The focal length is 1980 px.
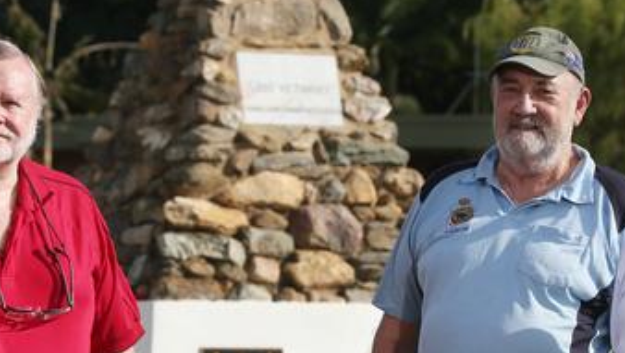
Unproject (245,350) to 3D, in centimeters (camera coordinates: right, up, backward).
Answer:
(-28, -73, -833)

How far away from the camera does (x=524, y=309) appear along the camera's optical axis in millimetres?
4466

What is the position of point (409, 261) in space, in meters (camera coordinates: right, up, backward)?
(0.23, -0.20, -4.72)

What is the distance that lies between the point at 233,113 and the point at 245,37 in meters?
0.43

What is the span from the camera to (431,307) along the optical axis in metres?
4.56

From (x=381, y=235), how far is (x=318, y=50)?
100cm

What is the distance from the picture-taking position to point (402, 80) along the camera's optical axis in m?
41.6

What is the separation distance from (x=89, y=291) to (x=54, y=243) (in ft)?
0.49

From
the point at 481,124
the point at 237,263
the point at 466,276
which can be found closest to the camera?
the point at 466,276

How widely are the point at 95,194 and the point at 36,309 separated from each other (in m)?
5.97

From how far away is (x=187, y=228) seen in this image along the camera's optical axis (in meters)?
9.57

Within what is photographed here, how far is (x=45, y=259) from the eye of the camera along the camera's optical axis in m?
4.67

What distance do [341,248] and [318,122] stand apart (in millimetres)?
660

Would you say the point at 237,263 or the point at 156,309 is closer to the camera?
the point at 156,309

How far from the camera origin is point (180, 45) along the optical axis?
10244 millimetres

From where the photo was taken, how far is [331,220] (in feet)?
32.5

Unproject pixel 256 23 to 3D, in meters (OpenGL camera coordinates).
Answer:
(-0.29, 0.78, -10.01)

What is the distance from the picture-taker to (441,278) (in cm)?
456

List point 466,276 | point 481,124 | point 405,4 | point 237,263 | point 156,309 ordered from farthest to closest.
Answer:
1. point 405,4
2. point 481,124
3. point 237,263
4. point 156,309
5. point 466,276

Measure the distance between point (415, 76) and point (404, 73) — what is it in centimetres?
29

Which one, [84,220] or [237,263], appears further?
[237,263]

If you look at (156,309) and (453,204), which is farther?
(156,309)

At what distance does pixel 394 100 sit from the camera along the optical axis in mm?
37941
